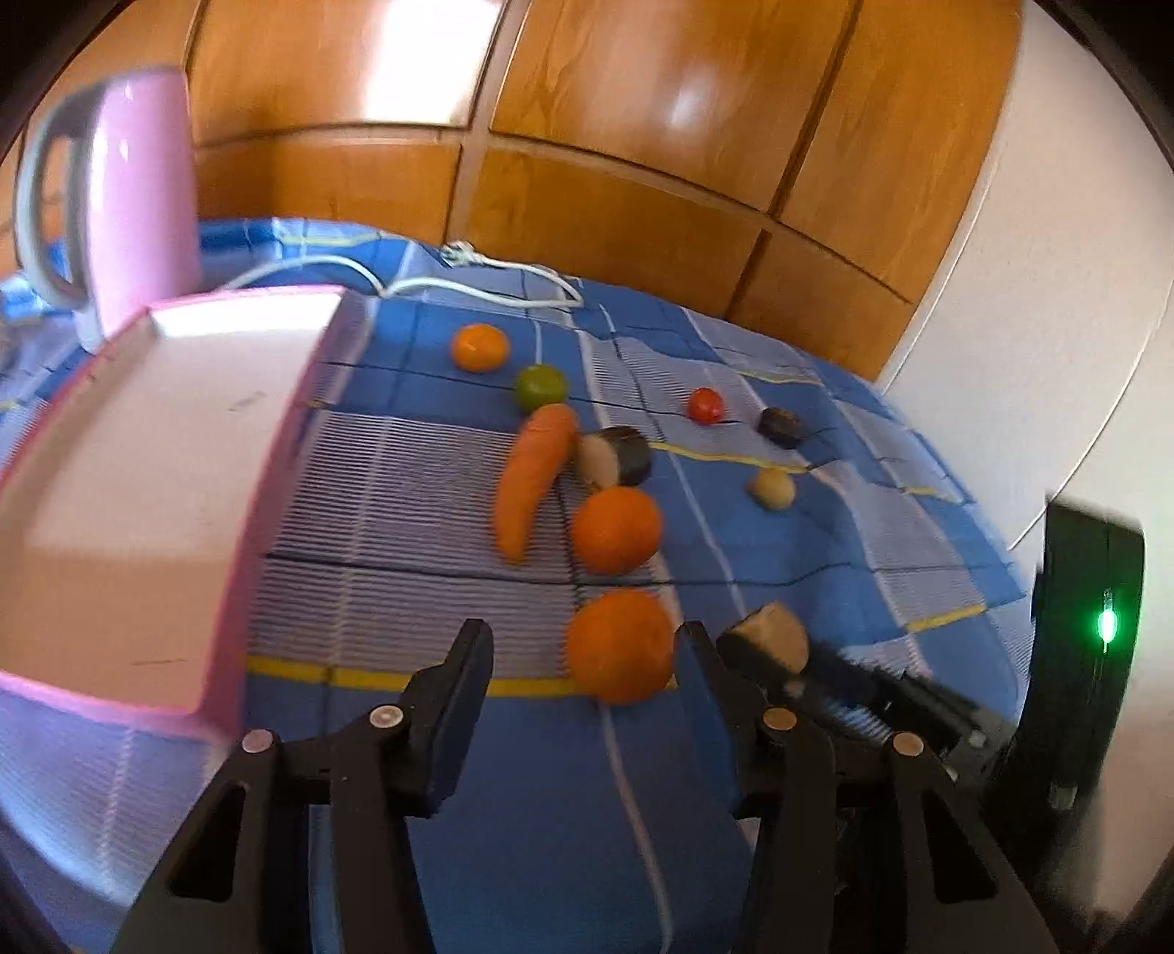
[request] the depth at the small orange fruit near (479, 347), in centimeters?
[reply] about 27.7 cm
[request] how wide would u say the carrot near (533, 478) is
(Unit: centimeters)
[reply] about 2.4 cm
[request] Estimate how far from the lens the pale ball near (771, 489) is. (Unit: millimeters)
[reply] about 267 mm
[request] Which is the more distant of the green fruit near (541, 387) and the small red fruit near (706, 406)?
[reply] the small red fruit
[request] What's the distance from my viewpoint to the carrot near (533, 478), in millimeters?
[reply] about 201 mm
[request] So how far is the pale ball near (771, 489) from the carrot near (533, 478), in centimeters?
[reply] about 15.6 cm
